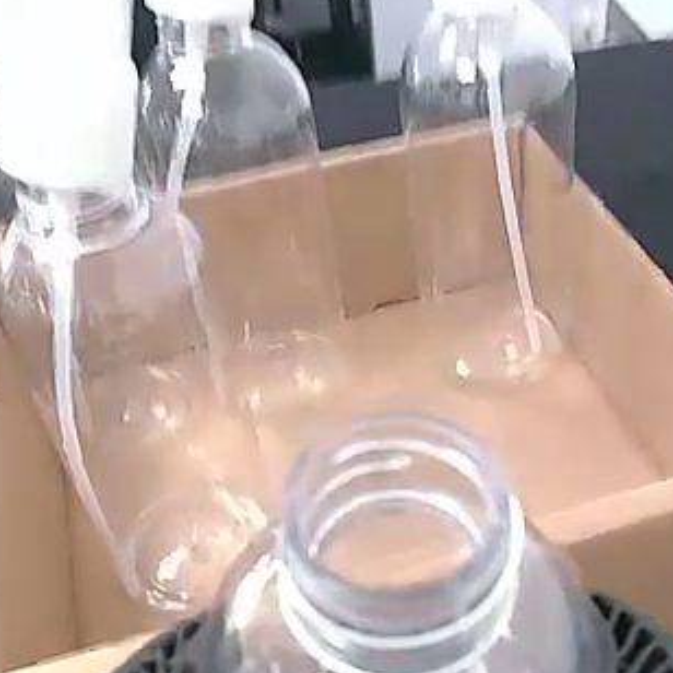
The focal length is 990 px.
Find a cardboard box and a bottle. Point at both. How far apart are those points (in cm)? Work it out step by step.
Cardboard box: at (652, 457), depth ≈ 23.7 cm
Bottle: at (488, 68), depth ≈ 21.8 cm
Gap in the image plane ≈ 9.4 cm
Depth gap = 23.7 − 21.8 = 1.9 cm
Distance = √(gap in the image plane² + depth gap²) = √(9.4² + 1.9²) = 9.6 cm
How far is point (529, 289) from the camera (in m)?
0.26
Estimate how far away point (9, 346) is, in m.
0.23
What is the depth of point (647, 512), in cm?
17.1
